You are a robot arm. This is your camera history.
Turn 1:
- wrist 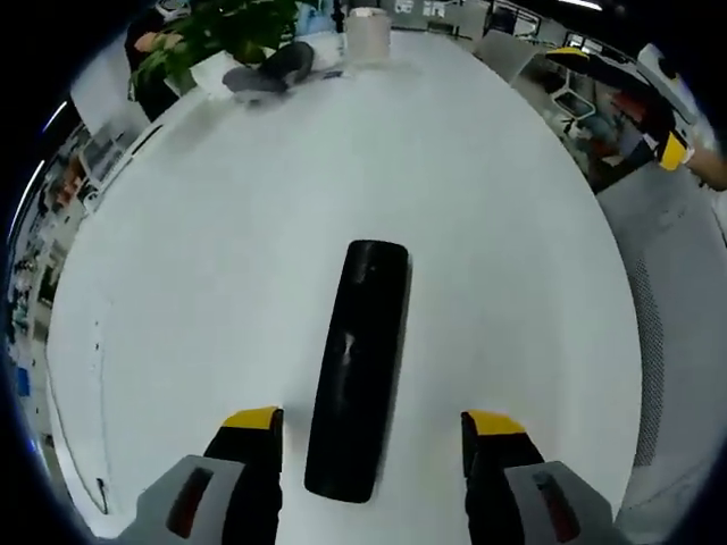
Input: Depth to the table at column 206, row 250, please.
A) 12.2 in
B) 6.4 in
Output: B
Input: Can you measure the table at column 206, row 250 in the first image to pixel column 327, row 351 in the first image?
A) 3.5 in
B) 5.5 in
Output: B
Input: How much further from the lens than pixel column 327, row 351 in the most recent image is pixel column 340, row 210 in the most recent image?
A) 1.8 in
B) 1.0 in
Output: A
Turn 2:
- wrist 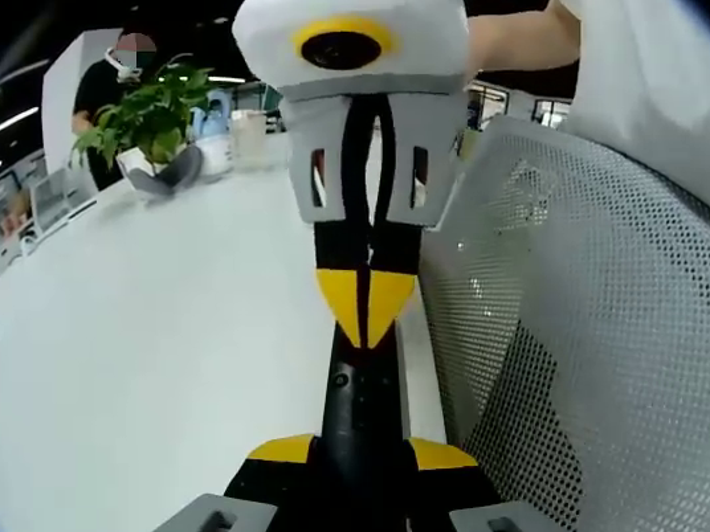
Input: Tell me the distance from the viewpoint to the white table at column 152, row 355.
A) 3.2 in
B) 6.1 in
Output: B
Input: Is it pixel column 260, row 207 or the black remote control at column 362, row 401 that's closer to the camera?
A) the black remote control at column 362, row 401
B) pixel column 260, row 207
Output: A
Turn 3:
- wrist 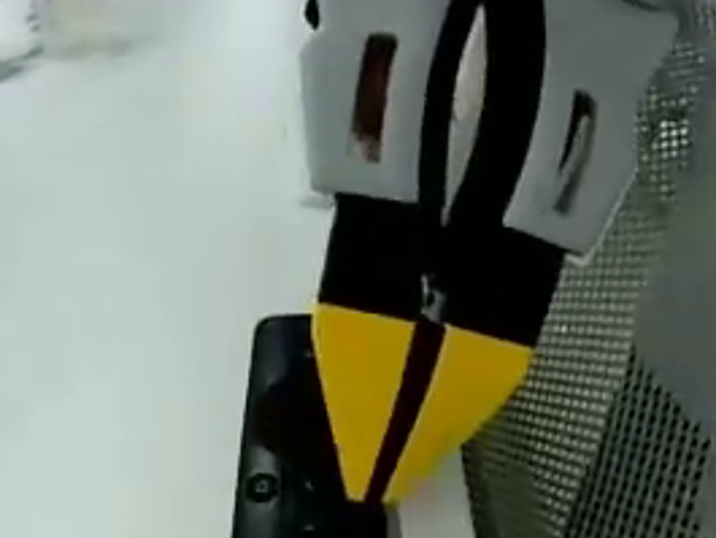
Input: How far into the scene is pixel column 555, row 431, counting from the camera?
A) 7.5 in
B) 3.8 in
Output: A
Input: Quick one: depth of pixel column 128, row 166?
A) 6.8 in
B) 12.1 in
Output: B
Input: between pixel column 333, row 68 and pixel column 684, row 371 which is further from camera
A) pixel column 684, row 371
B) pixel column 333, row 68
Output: A
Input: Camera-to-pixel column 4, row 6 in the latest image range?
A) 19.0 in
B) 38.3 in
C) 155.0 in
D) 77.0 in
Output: A
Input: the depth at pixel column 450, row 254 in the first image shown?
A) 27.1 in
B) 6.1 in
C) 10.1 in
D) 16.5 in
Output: B
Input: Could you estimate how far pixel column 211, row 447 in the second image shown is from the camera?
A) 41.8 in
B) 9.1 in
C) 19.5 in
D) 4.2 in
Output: D
